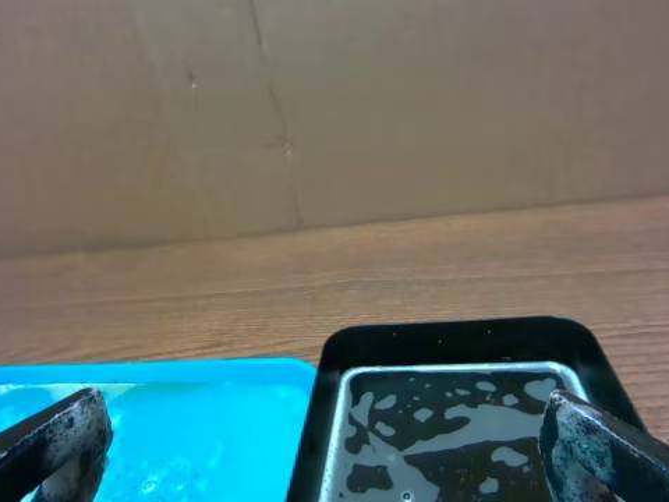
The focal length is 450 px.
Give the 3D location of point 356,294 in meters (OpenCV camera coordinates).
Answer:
(0.022, 0.046, 0.481)

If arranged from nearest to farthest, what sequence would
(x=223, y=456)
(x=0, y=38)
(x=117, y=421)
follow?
(x=223, y=456)
(x=117, y=421)
(x=0, y=38)

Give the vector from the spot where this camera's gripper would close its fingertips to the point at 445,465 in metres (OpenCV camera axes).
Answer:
(0.071, 0.097, 0.183)

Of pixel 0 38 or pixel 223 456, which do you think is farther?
pixel 0 38

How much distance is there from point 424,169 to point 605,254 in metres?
0.232

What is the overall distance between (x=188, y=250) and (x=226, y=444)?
1.315 ft

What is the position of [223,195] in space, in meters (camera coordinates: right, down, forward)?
(-0.162, -0.080, 0.654)

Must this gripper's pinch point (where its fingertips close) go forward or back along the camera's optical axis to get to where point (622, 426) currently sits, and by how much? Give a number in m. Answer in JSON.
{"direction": "back", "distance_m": 0.019}

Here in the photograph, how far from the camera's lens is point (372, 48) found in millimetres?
530

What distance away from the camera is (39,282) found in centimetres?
65.9

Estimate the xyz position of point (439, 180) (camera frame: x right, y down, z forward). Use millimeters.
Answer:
(138, -93, 600)

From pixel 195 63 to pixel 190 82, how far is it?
2.7 centimetres

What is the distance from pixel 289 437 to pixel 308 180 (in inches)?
15.00

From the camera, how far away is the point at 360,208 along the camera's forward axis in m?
0.635

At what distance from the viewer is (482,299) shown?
0.438 m

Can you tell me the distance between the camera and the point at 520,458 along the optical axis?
274 millimetres

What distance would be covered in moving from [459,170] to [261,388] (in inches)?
14.97

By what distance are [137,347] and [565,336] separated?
393 millimetres

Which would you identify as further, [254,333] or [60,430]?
[254,333]

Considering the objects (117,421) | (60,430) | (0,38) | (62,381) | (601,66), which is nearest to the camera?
(60,430)

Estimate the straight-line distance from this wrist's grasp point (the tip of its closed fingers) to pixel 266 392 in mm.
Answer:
286

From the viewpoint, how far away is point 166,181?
655 mm

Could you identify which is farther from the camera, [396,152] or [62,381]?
[396,152]

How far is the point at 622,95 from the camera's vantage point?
0.521m

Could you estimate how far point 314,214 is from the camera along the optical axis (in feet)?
2.131

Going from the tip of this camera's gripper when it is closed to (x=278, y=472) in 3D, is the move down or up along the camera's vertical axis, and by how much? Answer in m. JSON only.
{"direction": "down", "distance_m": 0.110}

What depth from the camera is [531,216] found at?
57.5cm
